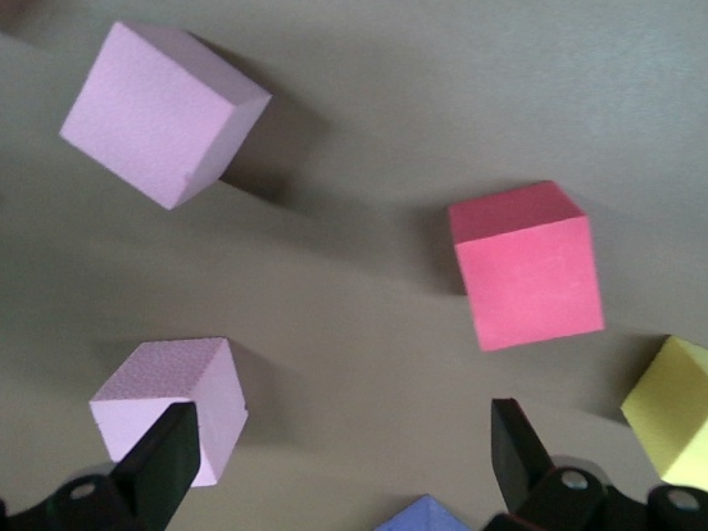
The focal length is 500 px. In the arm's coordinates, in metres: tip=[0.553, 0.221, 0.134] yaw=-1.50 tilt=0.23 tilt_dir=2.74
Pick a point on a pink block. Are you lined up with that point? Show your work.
Pink block: pixel (522, 241)
Where the gripper would land: (381, 254)
Gap right in the picture ≈ 0.069 m
Gap up in the picture ≈ 0.030 m
Picture right, in the arm's axes = (cos(yaw), sin(yaw)) = (cos(-1.50), sin(-1.50)) = (0.071, -0.997)
Picture up, in the arm's axes = (-sin(yaw), cos(yaw)) = (0.997, 0.071)
Move = gap right · picture right + gap up · picture up = 0.069 · (0.071, -0.997) + 0.030 · (0.997, 0.071) = (0.035, -0.067) m
Goal = tip + move = (0.553, 0.221) + (0.035, -0.067) = (0.588, 0.154) m
Distance to move = √(0.035² + (-0.067)²) = 0.076 m
Lined up (within 0.02 m)? 0.076 ≥ 0.02, so no
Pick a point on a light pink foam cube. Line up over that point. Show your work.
Light pink foam cube: pixel (163, 373)
Where the gripper would land: (381, 254)
Gap right in the picture ≈ -0.126 m
Gap up in the picture ≈ -0.063 m
Picture right, in the arm's axes = (cos(yaw), sin(yaw)) = (cos(-1.50), sin(-1.50)) = (0.071, -0.997)
Picture up, in the arm's axes = (-sin(yaw), cos(yaw)) = (0.997, 0.071)
Move = gap right · picture right + gap up · picture up = -0.126 · (0.071, -0.997) + (-0.063) · (0.997, 0.071) = (-0.072, 0.121) m
Goal = tip + move = (0.553, 0.221) + (-0.072, 0.121) = (0.481, 0.342) m
Distance to move = √((-0.072)² + 0.121²) = 0.141 m
Lined up already (within 0.02 m)? 0.141 ≥ 0.02, so no
